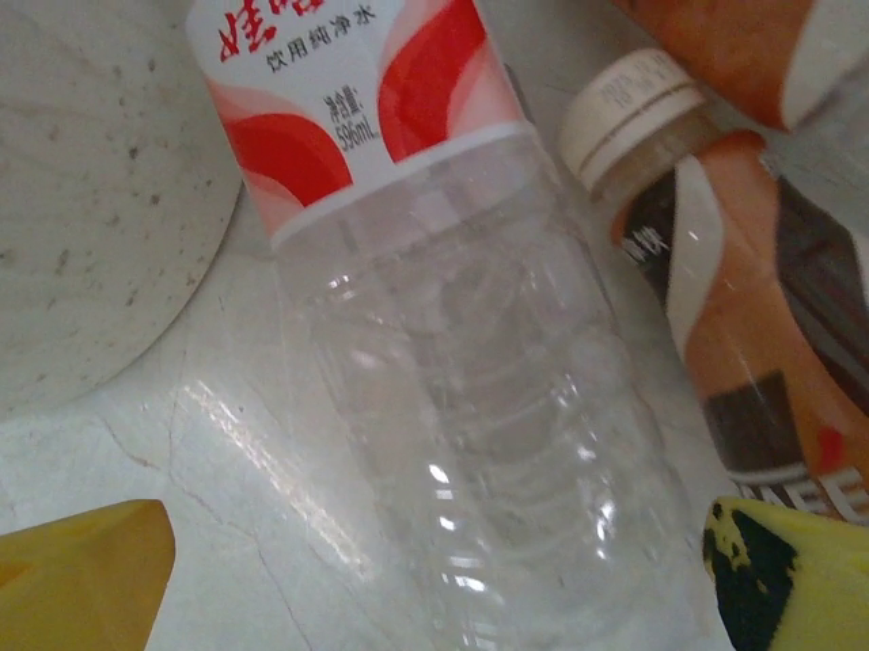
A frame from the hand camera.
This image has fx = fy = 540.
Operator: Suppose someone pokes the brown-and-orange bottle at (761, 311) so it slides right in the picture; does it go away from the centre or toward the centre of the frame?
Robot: Away from the centre.
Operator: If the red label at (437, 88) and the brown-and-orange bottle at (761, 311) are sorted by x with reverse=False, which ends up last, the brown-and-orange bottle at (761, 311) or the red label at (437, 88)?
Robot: The brown-and-orange bottle.
